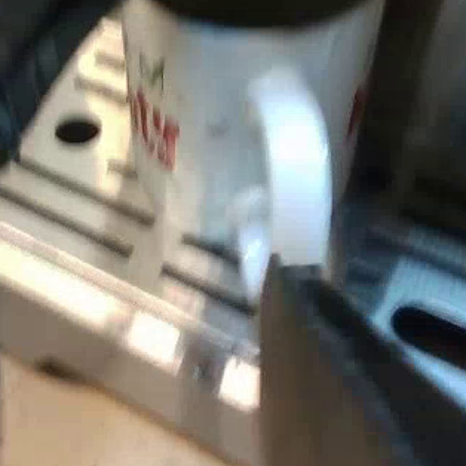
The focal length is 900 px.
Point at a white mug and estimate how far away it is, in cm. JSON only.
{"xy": [251, 36], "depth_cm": 25.2}
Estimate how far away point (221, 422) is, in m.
0.302
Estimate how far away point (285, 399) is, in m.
0.113
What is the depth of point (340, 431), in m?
0.092
